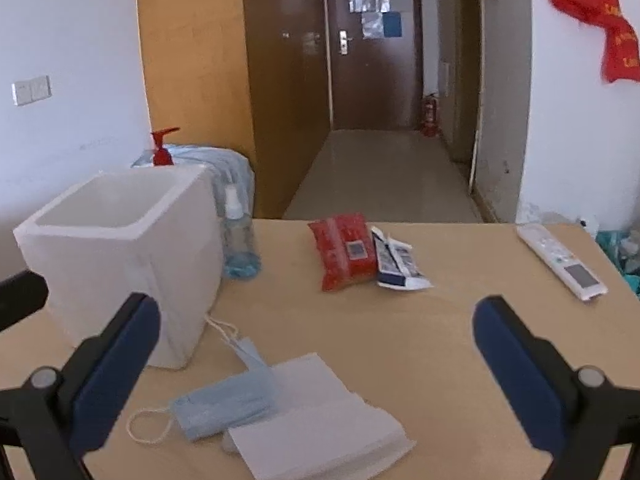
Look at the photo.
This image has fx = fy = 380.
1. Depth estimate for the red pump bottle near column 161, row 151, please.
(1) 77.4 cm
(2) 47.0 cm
(2)
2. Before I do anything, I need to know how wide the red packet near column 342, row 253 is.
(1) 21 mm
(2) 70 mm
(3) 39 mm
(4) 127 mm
(2)
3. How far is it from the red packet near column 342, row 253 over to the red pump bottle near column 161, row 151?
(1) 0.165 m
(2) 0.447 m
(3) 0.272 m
(3)
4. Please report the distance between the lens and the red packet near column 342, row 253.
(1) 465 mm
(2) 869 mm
(1)
